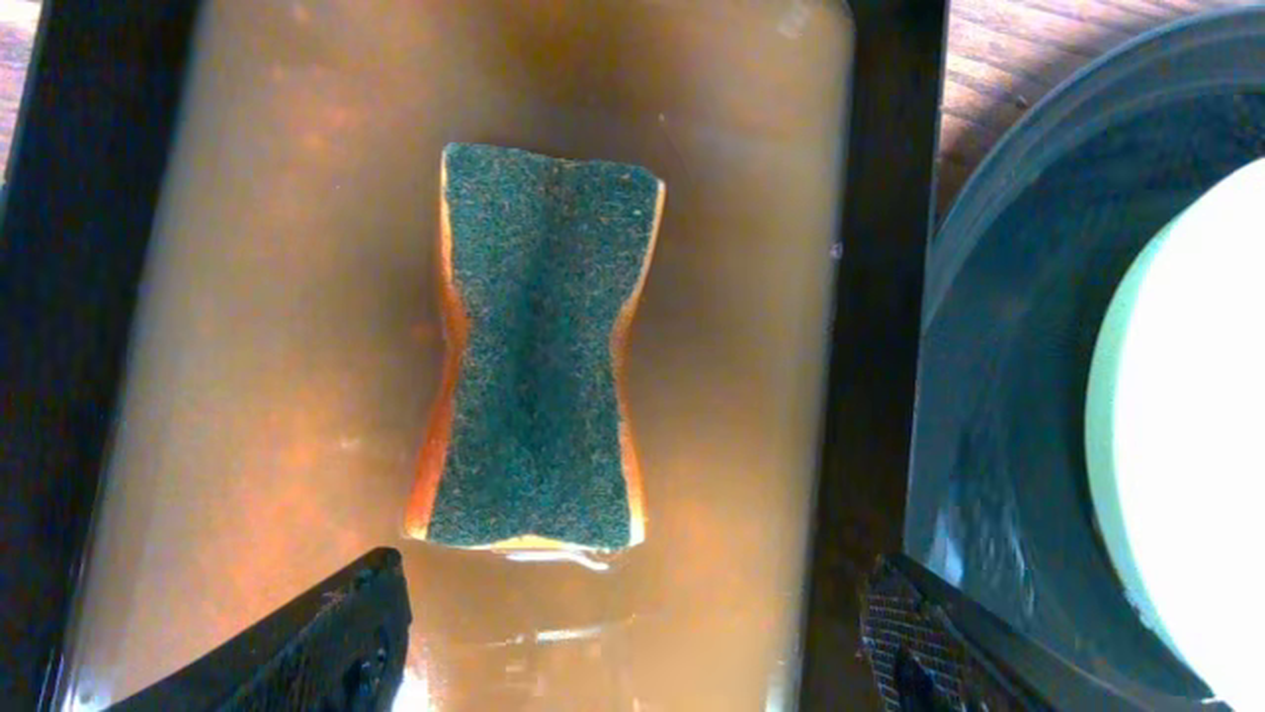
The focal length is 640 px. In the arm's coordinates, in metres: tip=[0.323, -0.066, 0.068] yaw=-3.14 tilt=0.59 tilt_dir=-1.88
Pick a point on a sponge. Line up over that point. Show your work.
Sponge: pixel (528, 471)
Where the gripper would land: (590, 533)
Error right in the image ≈ -0.013 m
Error up in the image ≈ 0.014 m
Image right, in the arm's axes = (cos(yaw), sin(yaw)) = (cos(-3.14), sin(-3.14)) = (-1.000, -0.002)
Image up, in the arm's axes = (-sin(yaw), cos(yaw)) = (0.002, -1.000)
Move = error right × image right + error up × image up = -0.013 × (-1.000, -0.002) + 0.014 × (0.002, -1.000) = (0.013, -0.014) m
Target = tip + move = (0.323, -0.066) + (0.013, -0.014) = (0.336, -0.080) m
Distance to move = √(0.013² + (-0.014)²) = 0.019 m
Lined up already (within 0.02 m)? 0.019 < 0.02, so yes
